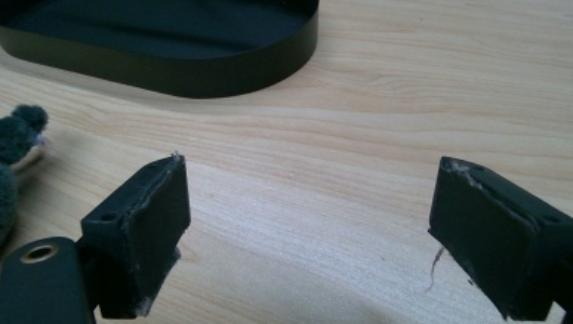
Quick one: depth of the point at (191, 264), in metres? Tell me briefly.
In camera coordinates, the point at (191, 264) has a depth of 0.139 m.
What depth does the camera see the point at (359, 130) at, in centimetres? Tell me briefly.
The point at (359, 130) has a depth from the camera of 18.9 cm.
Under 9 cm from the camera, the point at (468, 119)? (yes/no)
No.
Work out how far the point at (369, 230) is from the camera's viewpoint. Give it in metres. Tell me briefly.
The range from the camera to the point at (369, 230) is 0.147 m.
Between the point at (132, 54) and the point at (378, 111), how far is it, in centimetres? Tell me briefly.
The point at (378, 111) and the point at (132, 54) are 15.8 cm apart.
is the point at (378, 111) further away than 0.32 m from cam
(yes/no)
No.
